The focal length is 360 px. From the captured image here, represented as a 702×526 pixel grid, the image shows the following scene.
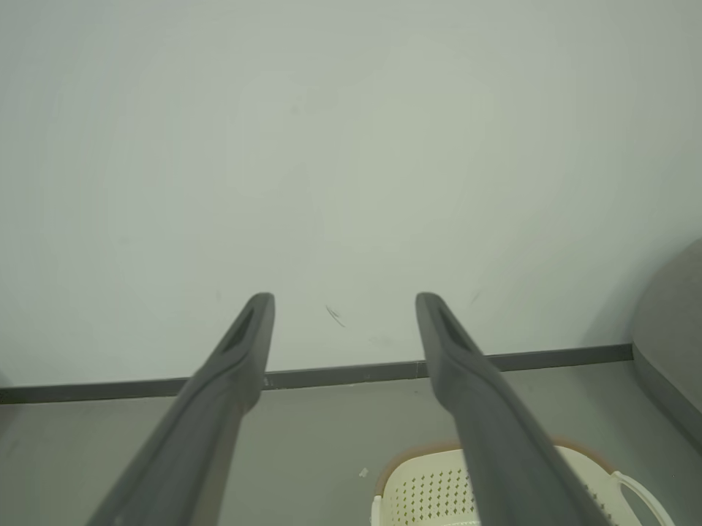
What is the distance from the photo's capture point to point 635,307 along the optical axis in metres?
0.67

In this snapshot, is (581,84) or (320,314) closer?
(581,84)

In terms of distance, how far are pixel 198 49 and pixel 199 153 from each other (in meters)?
0.13

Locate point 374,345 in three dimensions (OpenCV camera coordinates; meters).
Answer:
(0.046, 0.161, 0.702)

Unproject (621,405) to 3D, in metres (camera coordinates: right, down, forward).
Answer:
(0.505, 0.268, 0.650)

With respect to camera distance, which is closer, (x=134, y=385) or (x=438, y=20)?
(x=438, y=20)

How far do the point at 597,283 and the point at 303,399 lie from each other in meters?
0.59

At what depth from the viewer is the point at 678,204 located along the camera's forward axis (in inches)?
21.91

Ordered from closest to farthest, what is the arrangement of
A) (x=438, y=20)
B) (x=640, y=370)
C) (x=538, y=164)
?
(x=438, y=20) → (x=538, y=164) → (x=640, y=370)

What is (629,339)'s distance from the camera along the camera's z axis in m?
0.72

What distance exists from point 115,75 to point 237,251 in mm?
291

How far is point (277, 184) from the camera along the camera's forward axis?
0.53 meters

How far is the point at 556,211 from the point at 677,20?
0.29 metres

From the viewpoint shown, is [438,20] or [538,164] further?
[538,164]

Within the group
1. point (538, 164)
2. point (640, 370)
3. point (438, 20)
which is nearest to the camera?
point (438, 20)

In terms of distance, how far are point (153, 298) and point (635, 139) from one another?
31.84 inches

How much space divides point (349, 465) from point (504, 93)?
1.987 ft

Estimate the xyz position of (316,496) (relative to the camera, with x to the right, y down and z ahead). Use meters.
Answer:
(-0.052, 0.354, 0.541)

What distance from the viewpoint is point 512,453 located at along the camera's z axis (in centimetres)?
6.3

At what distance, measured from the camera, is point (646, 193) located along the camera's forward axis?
1.791 feet

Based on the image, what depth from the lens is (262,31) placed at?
1.387 feet

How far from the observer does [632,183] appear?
0.54m

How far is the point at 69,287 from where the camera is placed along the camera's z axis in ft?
1.99
